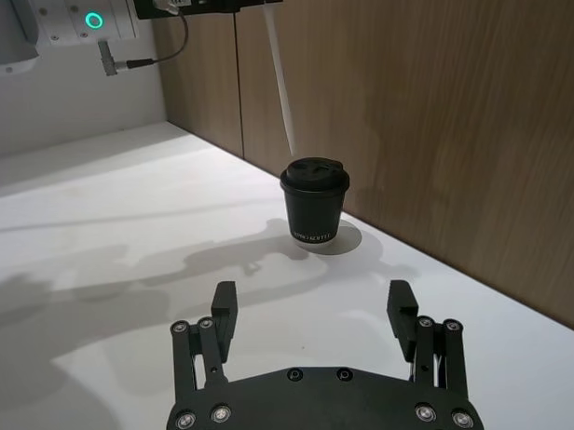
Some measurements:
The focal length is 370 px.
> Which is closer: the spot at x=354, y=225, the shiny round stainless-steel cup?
Not in view
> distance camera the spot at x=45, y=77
About 79.7 cm
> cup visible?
Yes
